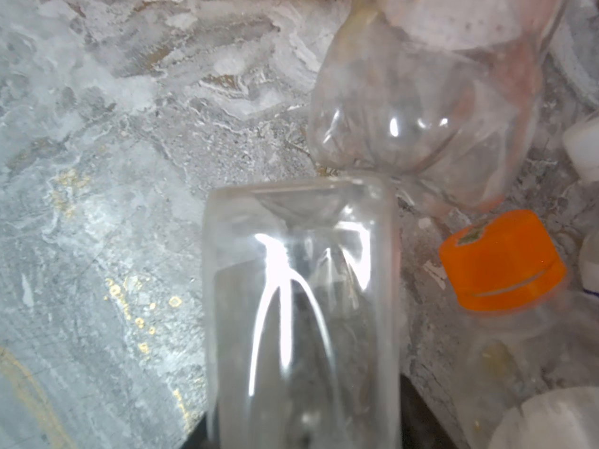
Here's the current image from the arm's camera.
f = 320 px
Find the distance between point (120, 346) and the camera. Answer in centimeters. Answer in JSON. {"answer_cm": 12.5}
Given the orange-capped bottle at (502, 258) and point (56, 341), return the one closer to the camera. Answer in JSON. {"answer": "orange-capped bottle at (502, 258)"}
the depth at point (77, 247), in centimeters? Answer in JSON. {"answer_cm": 12.6}
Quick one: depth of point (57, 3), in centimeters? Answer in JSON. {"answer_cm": 12.6}
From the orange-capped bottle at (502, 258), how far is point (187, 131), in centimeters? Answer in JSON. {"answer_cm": 11.6}
